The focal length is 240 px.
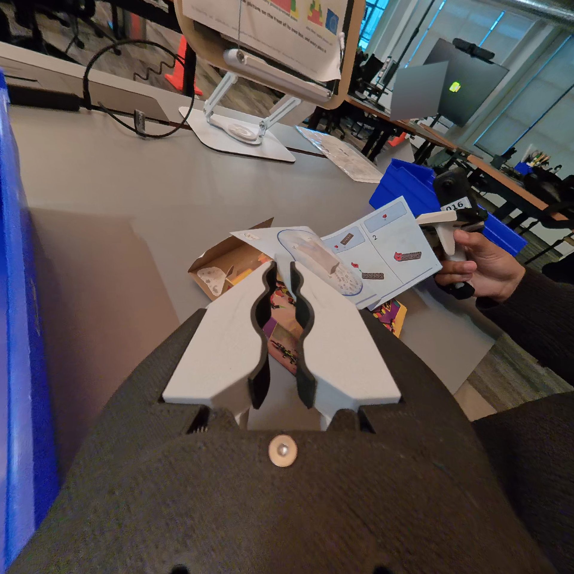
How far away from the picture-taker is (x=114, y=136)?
0.341 m

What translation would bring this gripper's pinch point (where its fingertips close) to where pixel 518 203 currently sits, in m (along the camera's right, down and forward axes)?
(1.350, -0.475, 1.253)

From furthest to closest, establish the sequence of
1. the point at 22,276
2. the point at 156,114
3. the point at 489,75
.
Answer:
the point at 489,75 > the point at 156,114 > the point at 22,276

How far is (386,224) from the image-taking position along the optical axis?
0.976 ft

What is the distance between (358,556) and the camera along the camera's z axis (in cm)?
3.8

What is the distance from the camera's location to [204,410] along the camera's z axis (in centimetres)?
6.2

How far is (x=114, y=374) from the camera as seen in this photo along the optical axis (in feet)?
0.544

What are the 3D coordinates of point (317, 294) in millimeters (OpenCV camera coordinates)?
(13, 3, 104)

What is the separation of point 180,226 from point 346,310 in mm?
252

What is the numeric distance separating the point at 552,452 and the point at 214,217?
0.428 metres

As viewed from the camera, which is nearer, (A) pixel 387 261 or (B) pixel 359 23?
(A) pixel 387 261

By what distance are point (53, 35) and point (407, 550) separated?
12.020 feet

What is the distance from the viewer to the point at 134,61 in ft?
8.345

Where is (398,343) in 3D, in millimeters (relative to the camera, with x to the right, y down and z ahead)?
(37, 19, 81)

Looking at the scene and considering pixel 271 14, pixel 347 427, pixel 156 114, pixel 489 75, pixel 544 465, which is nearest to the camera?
pixel 347 427

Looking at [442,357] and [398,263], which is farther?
[442,357]

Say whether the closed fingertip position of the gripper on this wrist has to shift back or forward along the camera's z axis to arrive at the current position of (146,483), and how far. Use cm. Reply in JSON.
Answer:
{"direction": "back", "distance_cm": 10.7}

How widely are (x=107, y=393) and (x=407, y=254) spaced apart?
30.8 centimetres

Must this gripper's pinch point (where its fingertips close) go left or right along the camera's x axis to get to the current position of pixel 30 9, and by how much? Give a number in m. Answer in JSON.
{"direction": "left", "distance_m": 1.449}

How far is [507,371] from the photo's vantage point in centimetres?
167.2

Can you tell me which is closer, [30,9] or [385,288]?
[385,288]

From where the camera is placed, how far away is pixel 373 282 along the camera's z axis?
27.7 centimetres

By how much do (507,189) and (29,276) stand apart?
204.3cm

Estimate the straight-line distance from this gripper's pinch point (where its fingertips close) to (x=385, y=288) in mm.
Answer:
166

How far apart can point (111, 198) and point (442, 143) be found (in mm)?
3940

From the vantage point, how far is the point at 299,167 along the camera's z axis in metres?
0.550

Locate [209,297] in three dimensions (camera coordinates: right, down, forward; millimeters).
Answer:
(-75, 10, 231)
